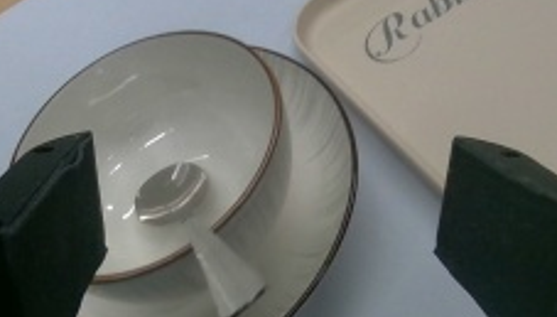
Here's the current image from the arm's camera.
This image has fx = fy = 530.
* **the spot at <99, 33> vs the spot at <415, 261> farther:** the spot at <99, 33>
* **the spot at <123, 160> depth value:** 23.9 centimeters
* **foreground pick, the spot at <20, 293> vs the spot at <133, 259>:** the spot at <20, 293>
